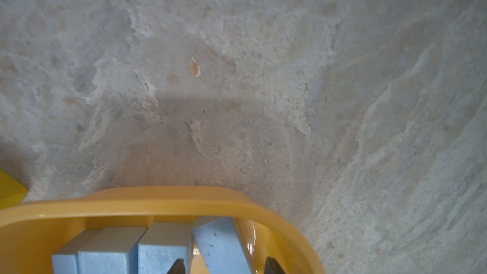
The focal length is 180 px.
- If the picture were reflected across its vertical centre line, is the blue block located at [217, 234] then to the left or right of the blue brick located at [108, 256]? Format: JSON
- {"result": "left"}
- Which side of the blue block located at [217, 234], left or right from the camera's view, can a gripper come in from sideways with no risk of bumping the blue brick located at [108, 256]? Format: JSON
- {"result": "right"}
